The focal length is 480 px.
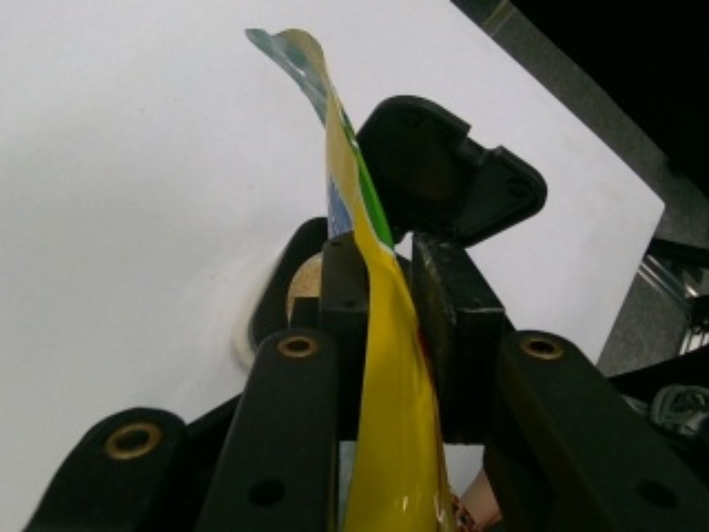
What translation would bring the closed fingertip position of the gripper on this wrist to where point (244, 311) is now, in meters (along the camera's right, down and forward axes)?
(-0.072, 0.025, 0.172)

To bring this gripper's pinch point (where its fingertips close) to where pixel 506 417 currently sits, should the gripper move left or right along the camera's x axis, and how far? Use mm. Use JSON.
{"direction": "right", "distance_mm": 17}

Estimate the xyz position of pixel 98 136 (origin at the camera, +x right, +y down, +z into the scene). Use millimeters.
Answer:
(-151, -76, 278)

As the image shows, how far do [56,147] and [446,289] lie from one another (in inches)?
10.61

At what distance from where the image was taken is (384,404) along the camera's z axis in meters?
0.080

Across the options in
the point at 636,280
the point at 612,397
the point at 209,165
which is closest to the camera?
the point at 612,397

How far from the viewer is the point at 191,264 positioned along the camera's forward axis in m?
0.279

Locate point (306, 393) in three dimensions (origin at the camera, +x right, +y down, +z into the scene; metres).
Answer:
(-0.007, 0.017, 0.066)

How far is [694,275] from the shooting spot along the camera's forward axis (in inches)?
57.24

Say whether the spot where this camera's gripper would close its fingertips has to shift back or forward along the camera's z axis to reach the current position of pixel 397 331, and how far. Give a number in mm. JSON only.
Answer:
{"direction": "back", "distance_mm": 25}

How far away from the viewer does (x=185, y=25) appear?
315mm

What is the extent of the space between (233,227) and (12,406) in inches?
5.80

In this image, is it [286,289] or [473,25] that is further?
[473,25]

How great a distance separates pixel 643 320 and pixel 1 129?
1500 millimetres

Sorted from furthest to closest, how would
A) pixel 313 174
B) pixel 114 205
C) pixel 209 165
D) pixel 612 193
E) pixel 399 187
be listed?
1. pixel 612 193
2. pixel 313 174
3. pixel 209 165
4. pixel 114 205
5. pixel 399 187

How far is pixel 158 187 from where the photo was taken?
28.3 cm

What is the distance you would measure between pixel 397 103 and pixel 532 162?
0.268 meters

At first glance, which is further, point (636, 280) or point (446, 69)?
point (636, 280)

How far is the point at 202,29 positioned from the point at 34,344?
0.223 meters

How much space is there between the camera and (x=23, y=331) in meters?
0.240

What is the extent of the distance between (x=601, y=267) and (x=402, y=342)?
366 mm

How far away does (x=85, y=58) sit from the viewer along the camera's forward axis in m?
0.286

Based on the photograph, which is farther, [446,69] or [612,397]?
[446,69]

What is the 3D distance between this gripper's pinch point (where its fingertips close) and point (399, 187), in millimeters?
97

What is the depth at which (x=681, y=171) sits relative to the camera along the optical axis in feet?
4.766

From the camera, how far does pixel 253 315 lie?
20.9 centimetres

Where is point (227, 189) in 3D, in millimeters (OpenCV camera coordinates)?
(-80, -48, 299)
